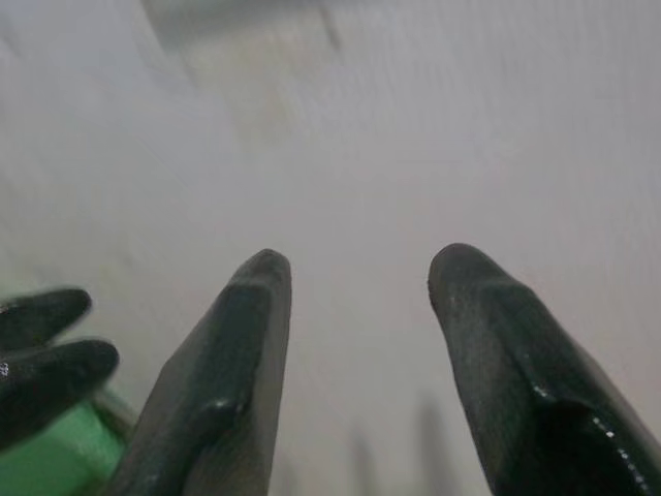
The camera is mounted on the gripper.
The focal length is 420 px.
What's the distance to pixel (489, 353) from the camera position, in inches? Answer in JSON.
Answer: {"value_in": 2.7}
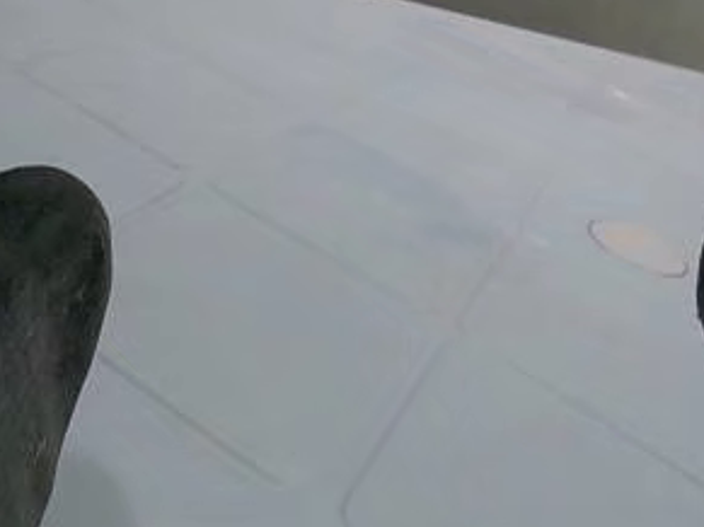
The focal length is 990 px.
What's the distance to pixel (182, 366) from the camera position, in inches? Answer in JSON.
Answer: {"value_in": 10.9}
